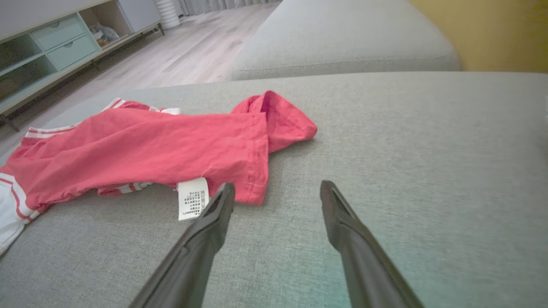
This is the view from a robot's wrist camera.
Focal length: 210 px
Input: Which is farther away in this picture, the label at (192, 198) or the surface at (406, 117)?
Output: The surface at (406, 117).
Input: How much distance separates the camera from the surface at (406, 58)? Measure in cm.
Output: 43.9 cm.
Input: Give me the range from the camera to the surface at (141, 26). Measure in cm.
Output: 221.2 cm.
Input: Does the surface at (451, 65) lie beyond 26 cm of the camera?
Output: Yes.
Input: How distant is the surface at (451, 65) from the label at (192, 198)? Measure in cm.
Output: 57.7 cm.
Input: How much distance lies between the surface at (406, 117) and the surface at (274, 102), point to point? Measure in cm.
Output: 14.5 cm.
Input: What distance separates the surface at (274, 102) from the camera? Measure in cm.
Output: 24.0 cm.
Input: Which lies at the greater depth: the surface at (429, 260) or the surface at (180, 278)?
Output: The surface at (429, 260).
